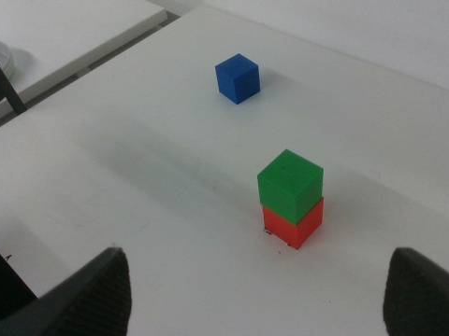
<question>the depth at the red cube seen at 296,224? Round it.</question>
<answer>45cm</answer>
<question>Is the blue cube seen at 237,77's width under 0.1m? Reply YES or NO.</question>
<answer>YES</answer>
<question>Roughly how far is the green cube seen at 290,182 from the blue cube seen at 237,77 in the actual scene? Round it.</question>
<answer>28cm</answer>
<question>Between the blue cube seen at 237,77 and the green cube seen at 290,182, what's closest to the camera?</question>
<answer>The green cube</answer>
